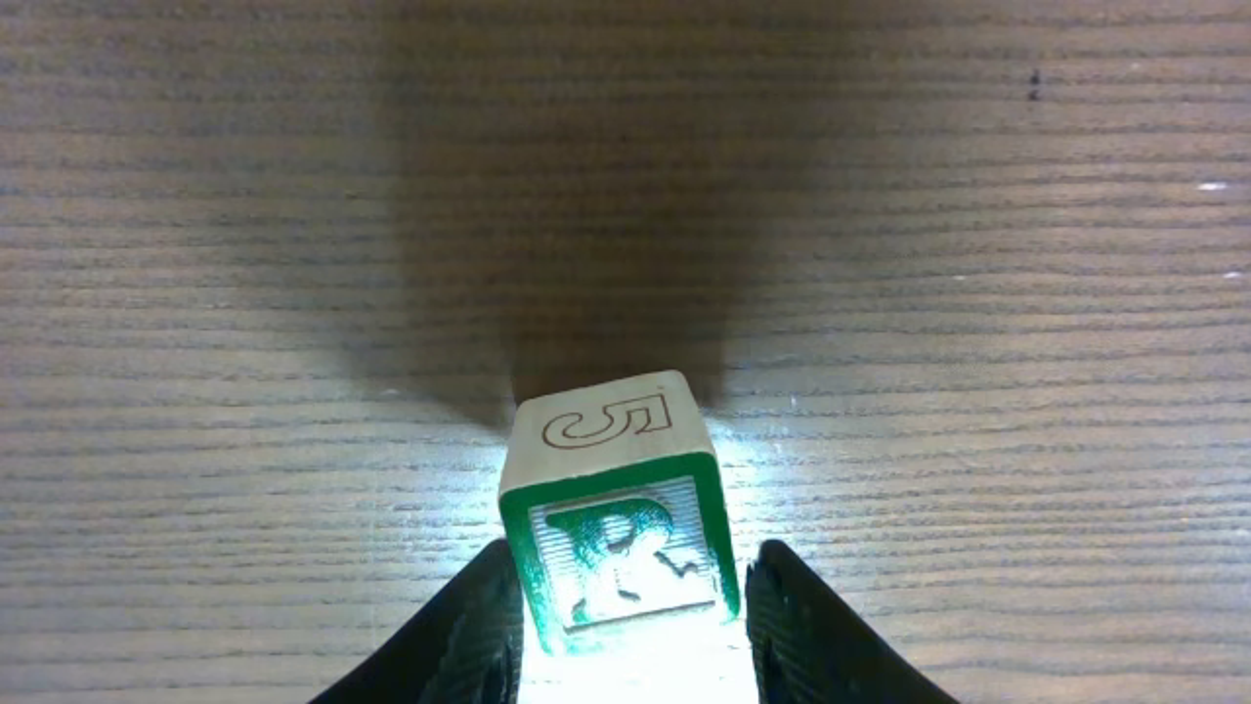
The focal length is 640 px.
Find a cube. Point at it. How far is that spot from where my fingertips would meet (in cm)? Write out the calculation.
Where the fingertips would meet: pixel (624, 577), depth: about 9.5 cm
Cube: pixel (610, 482), depth: about 8.5 cm
Forward = object depth - fingertip depth = 8.5 - 9.5 = -1.0 cm
Right of the fingertips: about -0.2 cm
Down from the fingertips: about -1.6 cm
Total distance = sqrt(forward^2 + right^2 + down^2) = sqrt((-1.0)^2 + (-0.2)^2 + (-1.6)^2) = 1.9 cm
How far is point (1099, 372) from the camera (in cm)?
11.8
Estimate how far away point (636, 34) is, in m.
0.09
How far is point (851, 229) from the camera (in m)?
0.11
